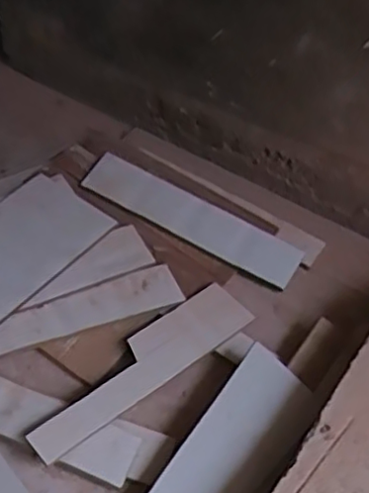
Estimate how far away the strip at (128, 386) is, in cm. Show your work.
Edges: (31, 447), (235, 300)
Physical size ≈ 22.6 cm
Size in the image = √((235 − 31)² + (447 − 300)²) = 251 px
Focal length ≈ 640 px
Distance = focal length × physical size ÷ size in the image = 640 × 22.6 ÷ 251 = 57.6 cm
